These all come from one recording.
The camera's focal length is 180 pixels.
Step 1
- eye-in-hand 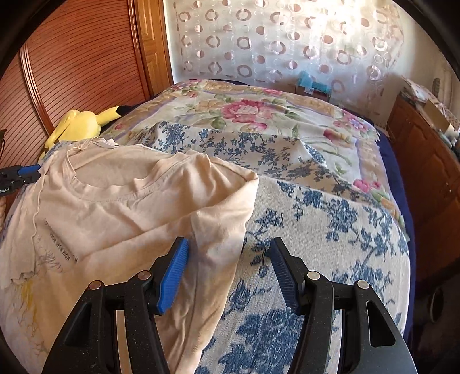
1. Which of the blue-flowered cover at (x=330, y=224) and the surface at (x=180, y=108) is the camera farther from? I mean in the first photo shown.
The surface at (x=180, y=108).
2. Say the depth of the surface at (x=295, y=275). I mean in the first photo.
2.9 inches.
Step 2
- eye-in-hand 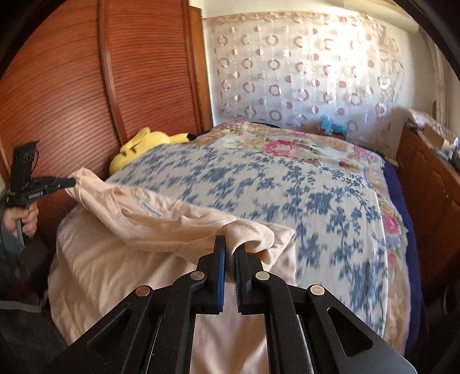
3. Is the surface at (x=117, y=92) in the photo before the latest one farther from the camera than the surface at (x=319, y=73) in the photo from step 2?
No.
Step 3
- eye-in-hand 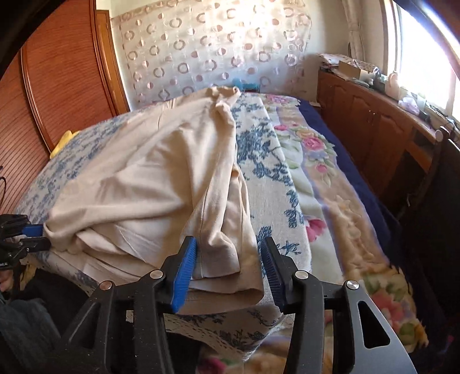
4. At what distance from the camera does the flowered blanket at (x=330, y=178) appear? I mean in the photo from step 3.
22.1 inches.
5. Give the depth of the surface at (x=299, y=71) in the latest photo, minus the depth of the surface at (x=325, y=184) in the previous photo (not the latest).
48.7 inches.
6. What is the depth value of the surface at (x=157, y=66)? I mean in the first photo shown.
54.9 inches.
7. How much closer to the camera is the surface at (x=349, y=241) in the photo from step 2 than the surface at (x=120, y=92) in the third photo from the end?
22.0 inches.
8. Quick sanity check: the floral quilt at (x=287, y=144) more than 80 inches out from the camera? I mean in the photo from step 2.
No.
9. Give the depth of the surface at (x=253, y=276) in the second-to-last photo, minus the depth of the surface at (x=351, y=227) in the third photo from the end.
-1.8 inches.
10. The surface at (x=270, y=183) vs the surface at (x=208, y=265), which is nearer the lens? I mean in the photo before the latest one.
The surface at (x=208, y=265).
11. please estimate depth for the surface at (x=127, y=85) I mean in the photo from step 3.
68.7 inches.
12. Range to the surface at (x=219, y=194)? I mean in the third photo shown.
5.4 inches.
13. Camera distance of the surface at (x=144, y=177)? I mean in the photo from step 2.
15.5 inches.
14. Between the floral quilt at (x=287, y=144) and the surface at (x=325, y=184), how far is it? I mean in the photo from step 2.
35.7 inches.
